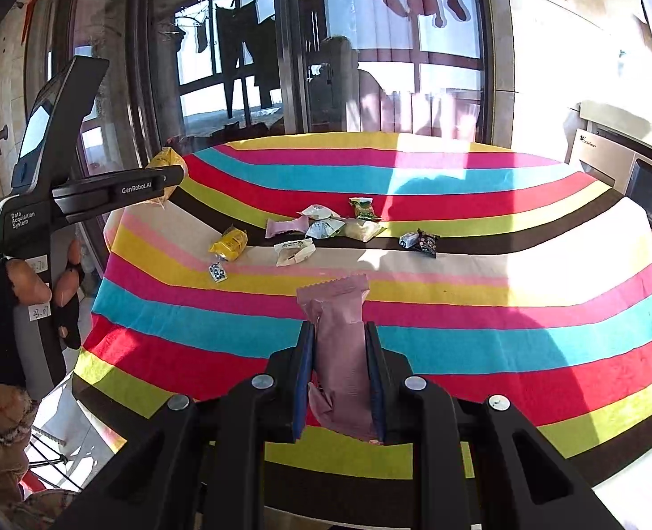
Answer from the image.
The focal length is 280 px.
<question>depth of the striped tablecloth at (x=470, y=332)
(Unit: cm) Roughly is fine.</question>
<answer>29 cm</answer>
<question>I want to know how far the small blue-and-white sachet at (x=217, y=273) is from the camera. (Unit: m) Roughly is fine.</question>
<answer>0.41 m</answer>
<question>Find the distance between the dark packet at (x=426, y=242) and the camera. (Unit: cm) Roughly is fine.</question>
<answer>43 cm</answer>
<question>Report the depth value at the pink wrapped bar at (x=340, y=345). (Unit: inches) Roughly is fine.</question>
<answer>4 in</answer>
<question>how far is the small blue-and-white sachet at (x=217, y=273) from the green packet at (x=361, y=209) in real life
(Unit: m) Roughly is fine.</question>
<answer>0.28 m</answer>
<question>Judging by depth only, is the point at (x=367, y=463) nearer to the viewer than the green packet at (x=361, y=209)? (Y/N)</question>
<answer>Y</answer>
